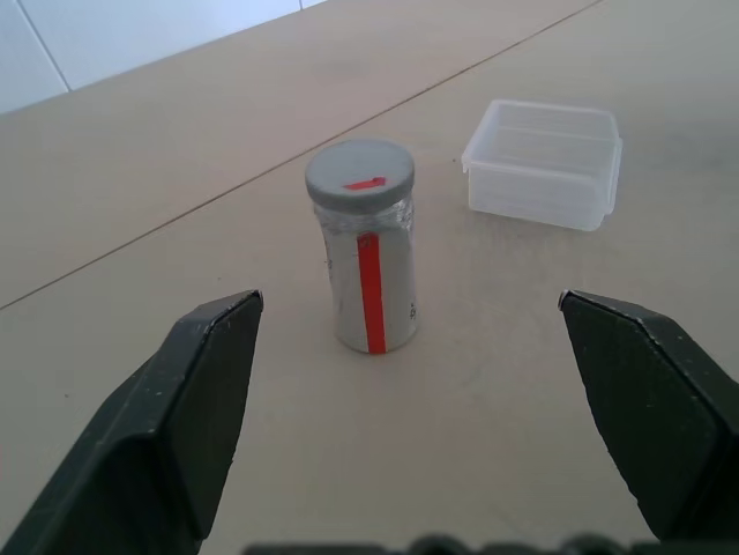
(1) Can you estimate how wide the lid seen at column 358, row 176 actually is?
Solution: Maybe 4.6 centimetres.
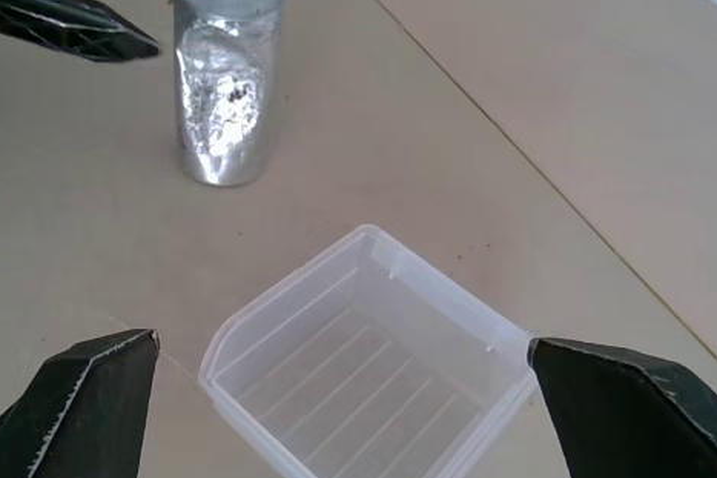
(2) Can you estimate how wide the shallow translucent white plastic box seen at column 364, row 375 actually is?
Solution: Maybe 11.5 centimetres.
